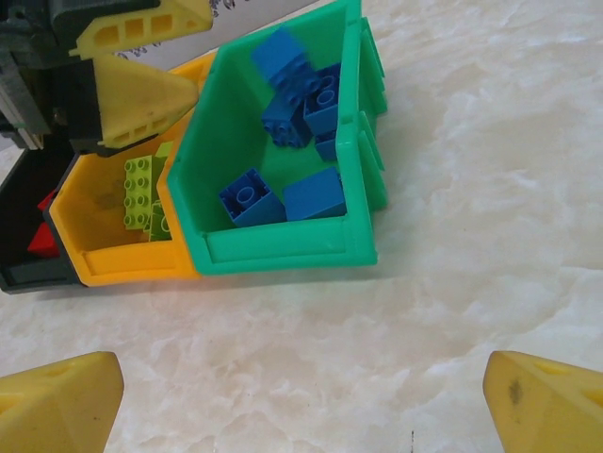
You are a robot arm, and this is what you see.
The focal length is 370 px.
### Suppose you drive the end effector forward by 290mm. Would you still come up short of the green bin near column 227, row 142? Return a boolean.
false

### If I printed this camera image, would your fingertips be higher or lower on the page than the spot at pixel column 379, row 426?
In the camera image, the fingertips appear higher than the spot at pixel column 379, row 426.

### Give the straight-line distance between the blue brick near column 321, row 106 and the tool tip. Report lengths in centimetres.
It measures 20.8cm.

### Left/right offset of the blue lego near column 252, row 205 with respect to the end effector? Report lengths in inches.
1.3in left.

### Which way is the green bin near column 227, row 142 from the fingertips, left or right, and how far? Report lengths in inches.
It comes to 2.2in left.

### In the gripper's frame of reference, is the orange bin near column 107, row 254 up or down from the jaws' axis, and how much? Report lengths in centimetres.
Move 6.6cm down.

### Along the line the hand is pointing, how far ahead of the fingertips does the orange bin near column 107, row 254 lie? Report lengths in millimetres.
Still 177mm.

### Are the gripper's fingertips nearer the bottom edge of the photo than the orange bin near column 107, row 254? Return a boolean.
True.

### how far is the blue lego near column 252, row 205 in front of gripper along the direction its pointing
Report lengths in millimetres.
157mm along the approach axis.

